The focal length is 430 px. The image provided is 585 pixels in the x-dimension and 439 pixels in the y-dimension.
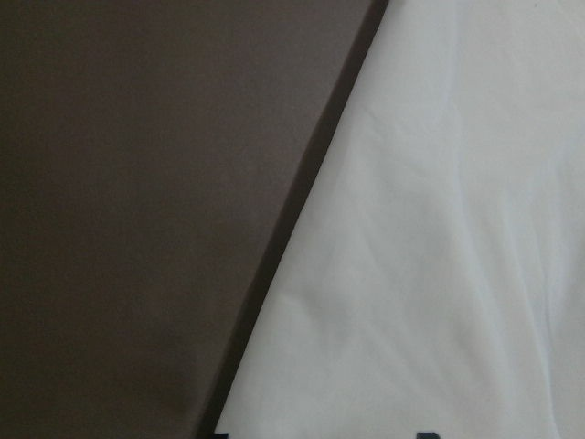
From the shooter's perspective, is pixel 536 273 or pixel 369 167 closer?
pixel 369 167

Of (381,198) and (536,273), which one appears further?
(536,273)

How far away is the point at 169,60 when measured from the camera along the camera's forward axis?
0.550 ft

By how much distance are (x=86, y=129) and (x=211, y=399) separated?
113mm

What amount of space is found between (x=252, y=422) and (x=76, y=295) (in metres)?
0.088

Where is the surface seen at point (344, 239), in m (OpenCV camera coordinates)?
(0.024, 0.008, 0.203)

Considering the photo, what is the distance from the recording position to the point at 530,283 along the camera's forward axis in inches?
11.22

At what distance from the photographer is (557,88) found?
0.313 m

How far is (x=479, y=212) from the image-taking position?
0.259 metres

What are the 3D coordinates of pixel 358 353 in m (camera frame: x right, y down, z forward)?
(0.032, 0.064, 0.206)

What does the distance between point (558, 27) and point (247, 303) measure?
31.6 cm

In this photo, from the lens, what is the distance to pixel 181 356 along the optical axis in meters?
0.165

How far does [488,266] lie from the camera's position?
0.858 ft

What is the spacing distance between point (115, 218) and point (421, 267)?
156mm

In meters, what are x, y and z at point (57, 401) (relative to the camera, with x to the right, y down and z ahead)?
(-0.079, 0.060, 0.143)

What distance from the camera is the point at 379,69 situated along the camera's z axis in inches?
8.56

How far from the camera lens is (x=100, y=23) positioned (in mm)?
155

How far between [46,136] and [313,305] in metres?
0.126

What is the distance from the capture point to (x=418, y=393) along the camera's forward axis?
0.226 meters

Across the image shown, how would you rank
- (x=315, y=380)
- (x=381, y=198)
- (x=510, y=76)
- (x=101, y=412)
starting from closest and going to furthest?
(x=101, y=412), (x=315, y=380), (x=381, y=198), (x=510, y=76)

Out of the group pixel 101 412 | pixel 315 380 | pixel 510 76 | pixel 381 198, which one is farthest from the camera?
pixel 510 76

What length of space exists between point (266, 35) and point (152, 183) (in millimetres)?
85
